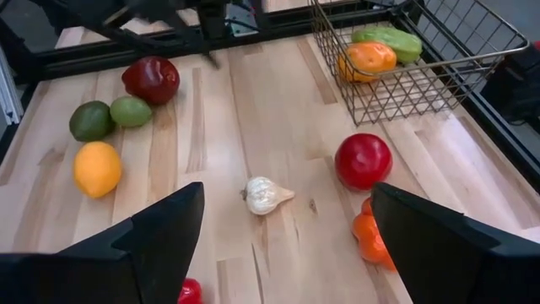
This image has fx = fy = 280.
Operator: If the red fruit near <363, 160> were shoved sideways into the garlic, which side of the red fruit near <363, 160> would take the hit, left or right, as the camera sees it?
[1] right
[2] left
Robot: [2] left
Operator: If every pixel's x is replaced by image width minus x, does the garlic then sit to the left or right of the red fruit near <363, 160>?
[1] right
[2] left
Robot: [1] right
